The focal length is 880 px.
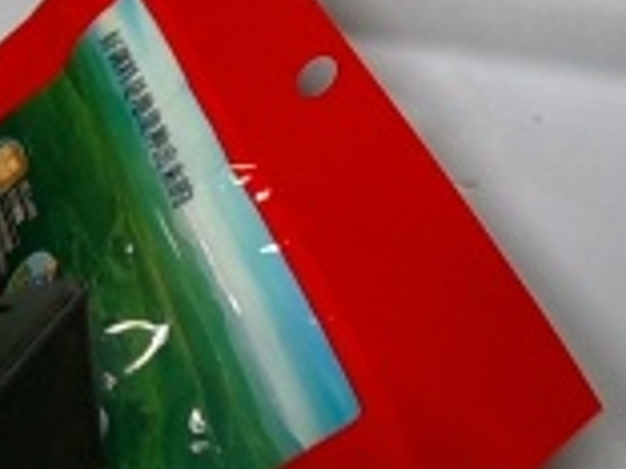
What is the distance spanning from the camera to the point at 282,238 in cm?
13.9

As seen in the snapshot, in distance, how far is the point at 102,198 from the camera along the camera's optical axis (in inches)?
6.54

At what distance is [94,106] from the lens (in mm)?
177

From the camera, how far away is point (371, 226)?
0.133m

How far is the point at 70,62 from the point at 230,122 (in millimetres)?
51

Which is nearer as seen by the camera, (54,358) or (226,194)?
(54,358)

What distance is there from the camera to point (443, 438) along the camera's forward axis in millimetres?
112

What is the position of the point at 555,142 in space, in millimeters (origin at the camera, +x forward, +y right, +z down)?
(136, 38, -14)

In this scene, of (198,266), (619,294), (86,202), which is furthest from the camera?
(86,202)

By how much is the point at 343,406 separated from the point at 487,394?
21 mm

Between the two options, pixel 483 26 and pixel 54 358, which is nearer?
pixel 54 358

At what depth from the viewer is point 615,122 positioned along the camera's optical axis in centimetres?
13.3

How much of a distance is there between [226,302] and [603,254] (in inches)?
2.26

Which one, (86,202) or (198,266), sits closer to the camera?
(198,266)

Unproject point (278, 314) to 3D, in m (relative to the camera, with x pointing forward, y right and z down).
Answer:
(0.132, -0.005, 0.012)

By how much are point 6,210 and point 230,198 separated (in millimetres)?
61

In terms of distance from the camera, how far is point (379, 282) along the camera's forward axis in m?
0.128

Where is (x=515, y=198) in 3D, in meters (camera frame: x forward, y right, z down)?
(0.134, 0.031, -0.005)

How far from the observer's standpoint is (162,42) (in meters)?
0.172

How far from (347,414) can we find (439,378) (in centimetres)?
1.4

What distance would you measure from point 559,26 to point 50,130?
10.4cm

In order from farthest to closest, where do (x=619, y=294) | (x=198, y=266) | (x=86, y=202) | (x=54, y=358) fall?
(x=86, y=202), (x=198, y=266), (x=619, y=294), (x=54, y=358)

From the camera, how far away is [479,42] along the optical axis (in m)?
0.157
